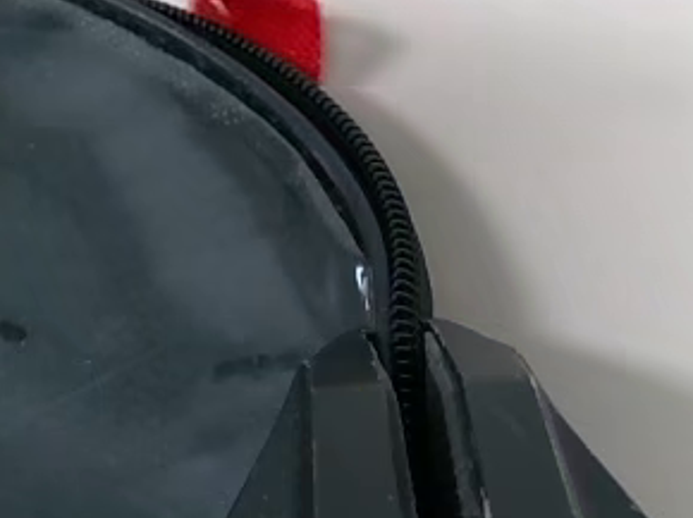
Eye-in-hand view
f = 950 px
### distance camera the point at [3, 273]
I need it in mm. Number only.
124

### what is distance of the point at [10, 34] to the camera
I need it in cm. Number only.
13.9

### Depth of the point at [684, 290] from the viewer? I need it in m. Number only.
0.129

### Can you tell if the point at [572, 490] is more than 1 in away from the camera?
Yes

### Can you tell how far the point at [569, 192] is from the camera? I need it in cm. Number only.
14.0

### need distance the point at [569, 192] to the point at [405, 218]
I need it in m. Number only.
0.047

